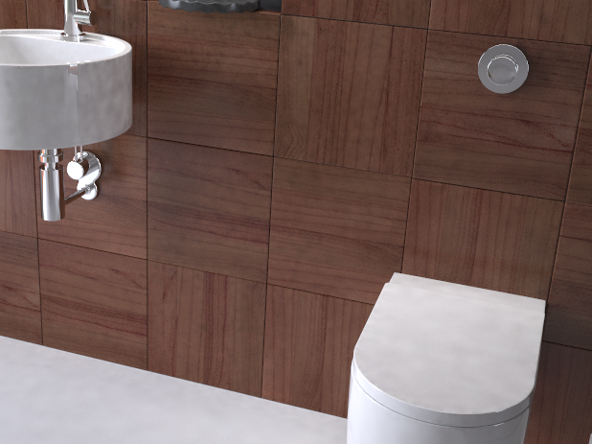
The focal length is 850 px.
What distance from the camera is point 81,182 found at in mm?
2080

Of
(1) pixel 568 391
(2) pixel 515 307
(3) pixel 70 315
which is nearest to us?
(2) pixel 515 307

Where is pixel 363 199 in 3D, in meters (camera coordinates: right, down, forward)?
(0.15, -0.05, 1.88)

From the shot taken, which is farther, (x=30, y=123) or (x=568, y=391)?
(x=568, y=391)

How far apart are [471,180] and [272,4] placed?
23.6 inches

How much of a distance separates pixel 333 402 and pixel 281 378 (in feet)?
0.46

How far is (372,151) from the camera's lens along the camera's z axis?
1834 mm

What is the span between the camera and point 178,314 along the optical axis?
7.01 feet

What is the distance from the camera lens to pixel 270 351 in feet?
6.85

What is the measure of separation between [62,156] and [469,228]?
914 mm

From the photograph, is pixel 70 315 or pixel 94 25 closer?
pixel 94 25

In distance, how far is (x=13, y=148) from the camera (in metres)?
1.63

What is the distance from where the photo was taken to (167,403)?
2.10 m

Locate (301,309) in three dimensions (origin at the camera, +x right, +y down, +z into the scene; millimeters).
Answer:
(12, 206, 2023)

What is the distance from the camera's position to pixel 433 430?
1381 millimetres

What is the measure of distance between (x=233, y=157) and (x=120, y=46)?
0.35 m

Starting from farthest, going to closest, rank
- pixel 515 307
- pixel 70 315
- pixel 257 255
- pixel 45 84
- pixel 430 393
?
pixel 70 315 → pixel 257 255 → pixel 515 307 → pixel 45 84 → pixel 430 393

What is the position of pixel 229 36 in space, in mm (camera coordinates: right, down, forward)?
(-146, -405, 1845)

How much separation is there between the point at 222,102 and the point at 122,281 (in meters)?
0.56

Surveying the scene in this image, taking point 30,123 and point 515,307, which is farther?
point 515,307

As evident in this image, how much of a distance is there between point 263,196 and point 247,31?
38 centimetres

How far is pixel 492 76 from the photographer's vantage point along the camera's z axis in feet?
5.46

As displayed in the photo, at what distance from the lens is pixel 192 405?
2.10m
